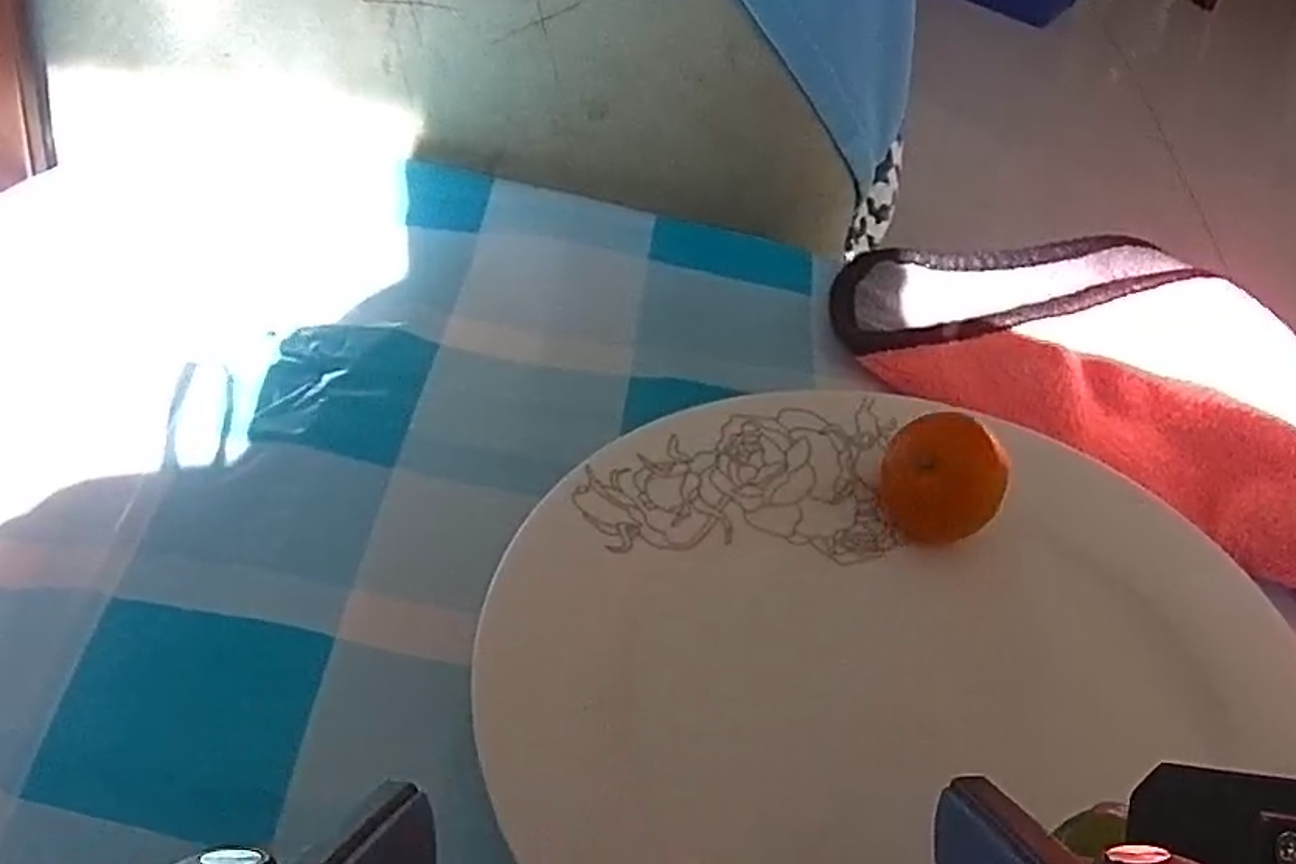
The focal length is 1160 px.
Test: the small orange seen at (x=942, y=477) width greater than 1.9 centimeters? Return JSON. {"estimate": true}
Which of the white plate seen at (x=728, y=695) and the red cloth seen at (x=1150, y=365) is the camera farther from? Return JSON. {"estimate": "red cloth"}
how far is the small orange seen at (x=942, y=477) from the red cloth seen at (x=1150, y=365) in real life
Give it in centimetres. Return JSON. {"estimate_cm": 11.1}
